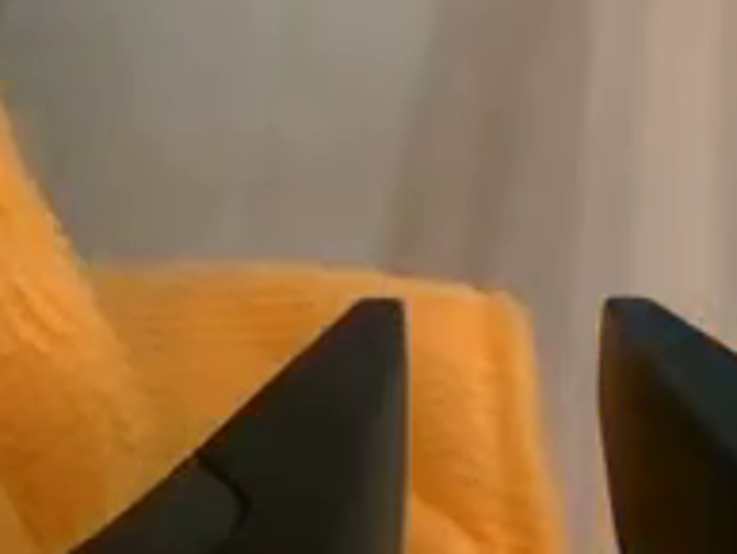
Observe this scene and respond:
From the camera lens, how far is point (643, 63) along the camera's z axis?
19.3 cm

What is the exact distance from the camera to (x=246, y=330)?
14.8cm

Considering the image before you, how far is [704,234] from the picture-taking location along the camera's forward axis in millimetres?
181

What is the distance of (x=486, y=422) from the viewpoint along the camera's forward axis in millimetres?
138

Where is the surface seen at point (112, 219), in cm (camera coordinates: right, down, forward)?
(-3.4, -0.8, 17.0)

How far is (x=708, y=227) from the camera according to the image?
182 mm

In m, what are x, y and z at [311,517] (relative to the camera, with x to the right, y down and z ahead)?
(-0.003, 0.013, 0.068)

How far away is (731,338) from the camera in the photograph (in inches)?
6.89

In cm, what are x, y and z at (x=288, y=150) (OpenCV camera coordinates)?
(-1.1, -1.8, 17.8)

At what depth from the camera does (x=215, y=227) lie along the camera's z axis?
0.171 metres

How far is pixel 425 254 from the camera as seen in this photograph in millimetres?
174

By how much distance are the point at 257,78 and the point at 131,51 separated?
0.019 metres

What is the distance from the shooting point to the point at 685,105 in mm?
191
